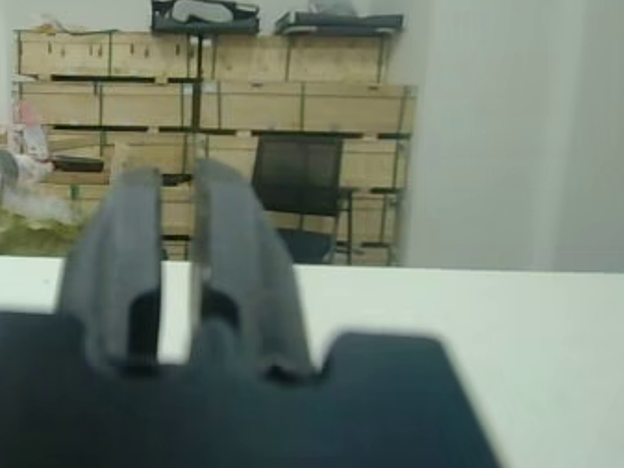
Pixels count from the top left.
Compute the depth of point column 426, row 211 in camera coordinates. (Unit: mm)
~2975 mm
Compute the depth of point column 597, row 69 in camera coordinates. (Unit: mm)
~2886 mm
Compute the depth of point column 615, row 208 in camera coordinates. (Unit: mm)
~2997 mm
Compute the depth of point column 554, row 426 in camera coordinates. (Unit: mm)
~372 mm
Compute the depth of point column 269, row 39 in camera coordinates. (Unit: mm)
~3006 mm
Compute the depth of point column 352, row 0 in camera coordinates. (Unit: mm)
~3278 mm
